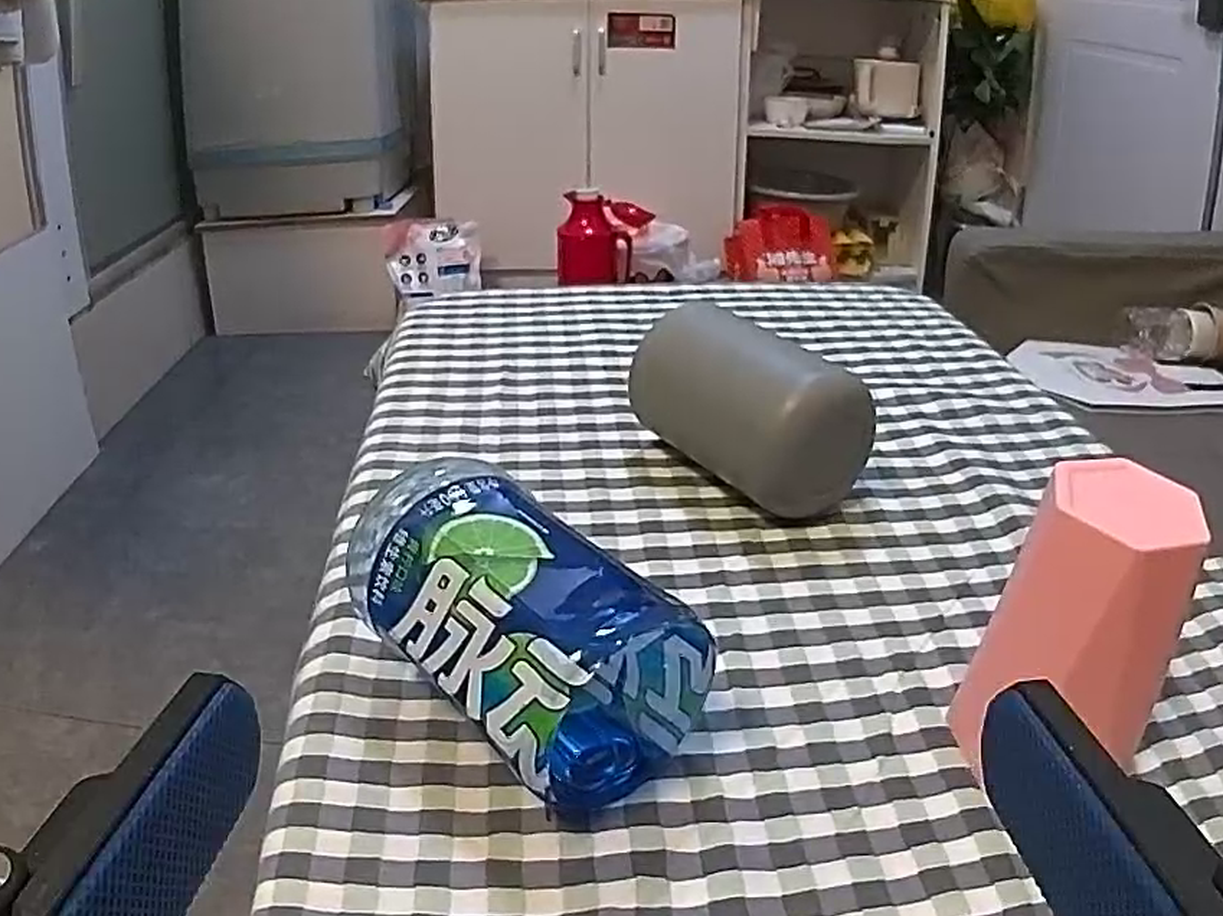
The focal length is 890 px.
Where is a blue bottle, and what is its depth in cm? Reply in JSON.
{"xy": [581, 671], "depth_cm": 21.5}
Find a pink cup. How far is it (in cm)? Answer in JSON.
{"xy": [1101, 581], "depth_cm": 20.8}
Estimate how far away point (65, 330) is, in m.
1.352
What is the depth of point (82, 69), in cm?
137.5
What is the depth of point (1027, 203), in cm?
213.8
